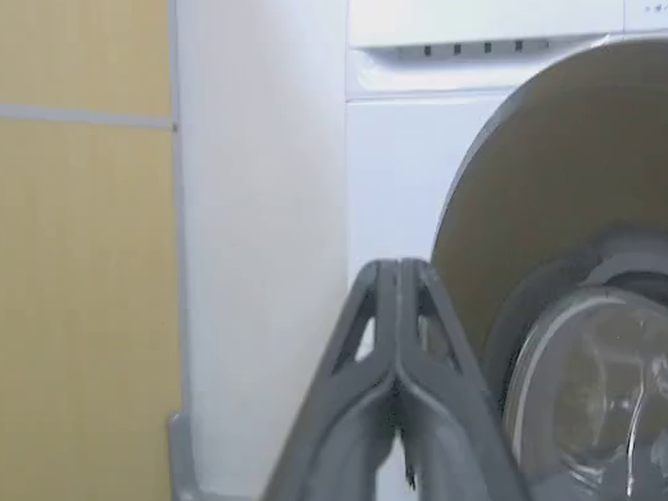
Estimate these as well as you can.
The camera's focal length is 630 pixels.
[request] distance from the washing machine at column 417, row 182 to the spot at column 299, row 242 in cm? Roughly is fine. Answer in JSON.
[reply] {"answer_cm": 64}
[request] distance from the spot at column 189, row 91 to the spot at column 401, row 9 in cm? Roughly is fine. Answer in JSON.
[reply] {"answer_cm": 73}
[request] distance from the spot at column 222, row 196 to the spot at column 334, row 190 in cm? Roughly is fine. Answer in JSON.
[reply] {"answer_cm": 22}
[request] distance from the spot at column 248, row 388 to the spot at column 173, row 168 in cm? Roughly is fine. Answer in JSON.
[reply] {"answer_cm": 42}
